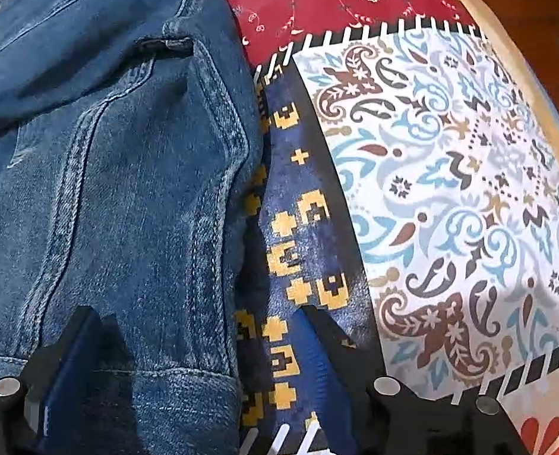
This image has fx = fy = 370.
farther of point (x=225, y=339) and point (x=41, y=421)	point (x=225, y=339)
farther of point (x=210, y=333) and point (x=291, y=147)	point (x=291, y=147)
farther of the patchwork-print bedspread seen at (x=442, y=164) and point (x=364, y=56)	point (x=364, y=56)
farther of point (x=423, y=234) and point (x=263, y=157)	point (x=263, y=157)
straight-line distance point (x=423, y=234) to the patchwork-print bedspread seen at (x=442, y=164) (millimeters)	29
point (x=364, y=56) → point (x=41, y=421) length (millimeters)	174
